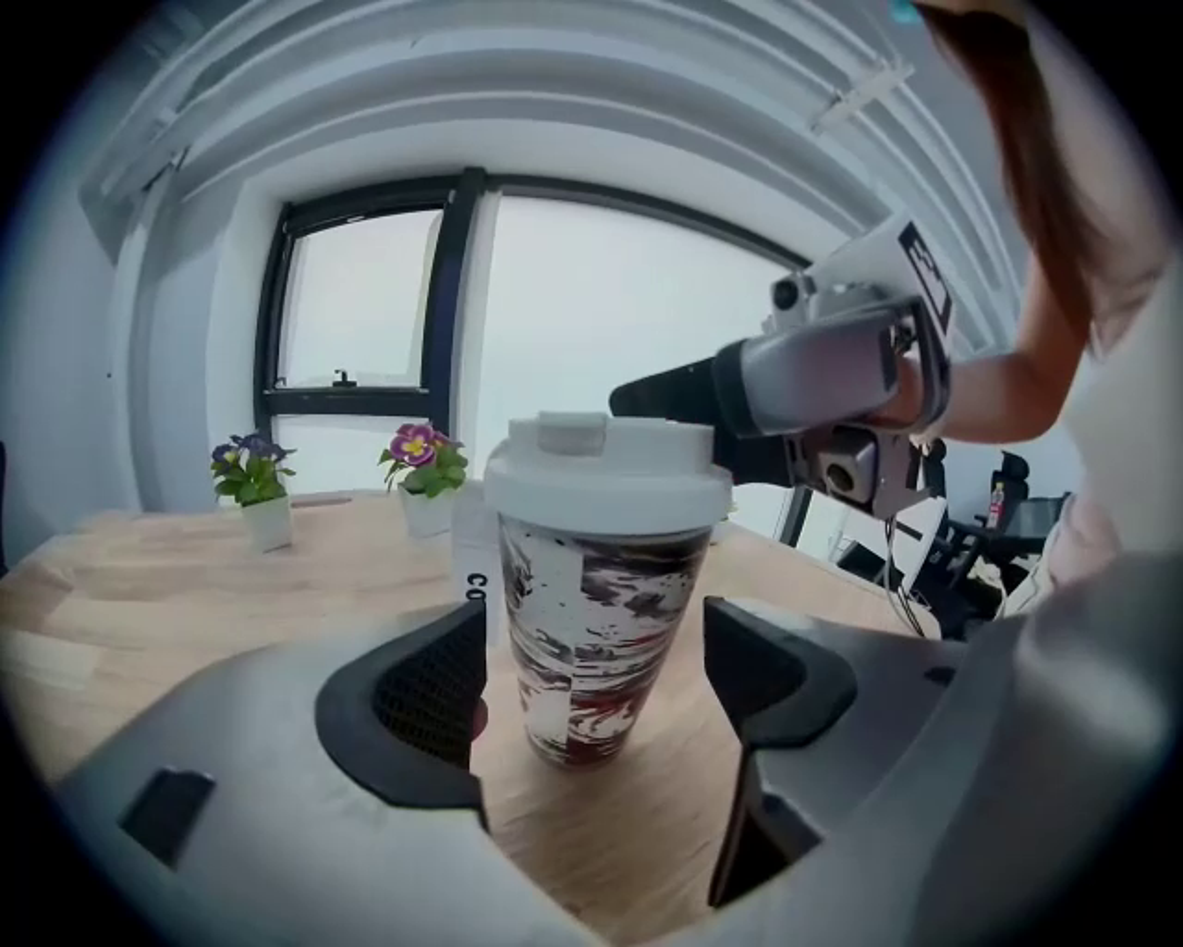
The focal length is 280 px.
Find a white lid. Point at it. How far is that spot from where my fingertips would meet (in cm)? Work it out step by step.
Where the fingertips would meet: at (615, 597), depth ≈ 11.0 cm
White lid: at (638, 455), depth ≈ 6.9 cm
Ahead = object depth − fingertip depth = 6.9 − 11.0 = -4.1 cm
Right of the fingertips ≈ 0.3 cm
Down from the fingertips ≈ -5.7 cm
Total distance = √(ahead² + right² + down²) = √((-4.1)² + 0.3² + (-5.7)²) = 7.0 cm
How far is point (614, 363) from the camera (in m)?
1.018
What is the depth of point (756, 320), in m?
1.043
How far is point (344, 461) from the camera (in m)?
0.924
